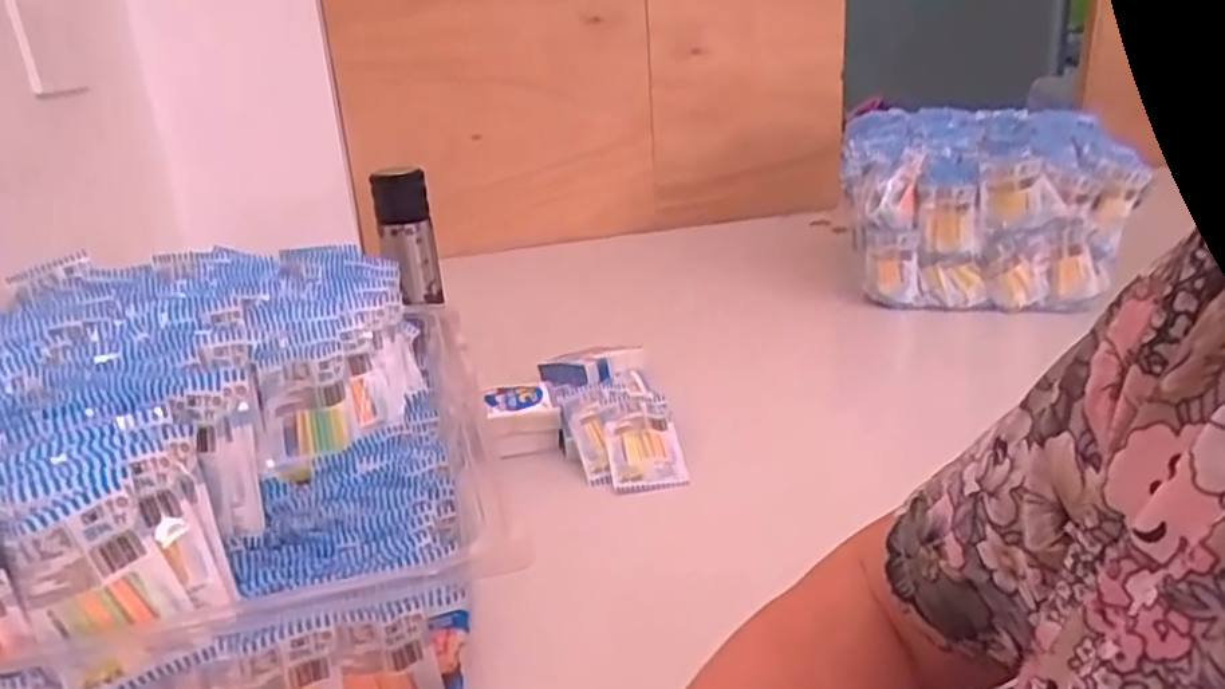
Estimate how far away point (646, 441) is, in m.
0.753
